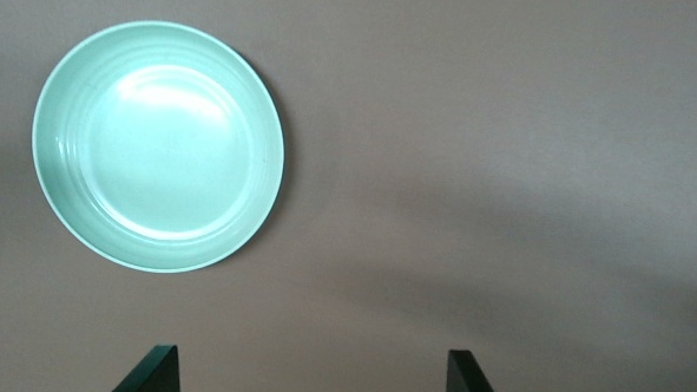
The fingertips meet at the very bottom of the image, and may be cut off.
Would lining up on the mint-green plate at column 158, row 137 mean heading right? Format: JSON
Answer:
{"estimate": false}
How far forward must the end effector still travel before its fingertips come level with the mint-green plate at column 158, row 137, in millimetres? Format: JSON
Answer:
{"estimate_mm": 224}
